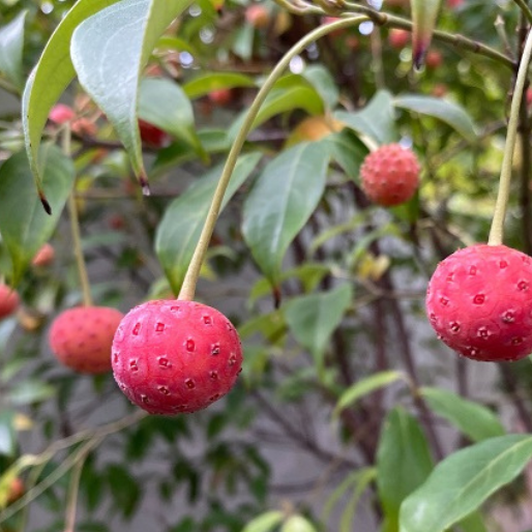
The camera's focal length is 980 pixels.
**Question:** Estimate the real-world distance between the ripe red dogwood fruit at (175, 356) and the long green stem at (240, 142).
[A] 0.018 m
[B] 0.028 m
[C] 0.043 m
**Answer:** [C]

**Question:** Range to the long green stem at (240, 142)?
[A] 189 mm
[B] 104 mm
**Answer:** [A]

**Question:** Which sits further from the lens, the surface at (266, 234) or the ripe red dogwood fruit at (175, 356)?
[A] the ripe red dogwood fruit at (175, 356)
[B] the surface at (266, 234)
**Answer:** [B]

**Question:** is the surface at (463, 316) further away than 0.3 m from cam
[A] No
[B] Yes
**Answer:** [A]

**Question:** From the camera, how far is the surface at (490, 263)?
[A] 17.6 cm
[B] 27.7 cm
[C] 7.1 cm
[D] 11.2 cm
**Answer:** [A]

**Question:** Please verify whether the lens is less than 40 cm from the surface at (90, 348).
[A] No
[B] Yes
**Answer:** [B]

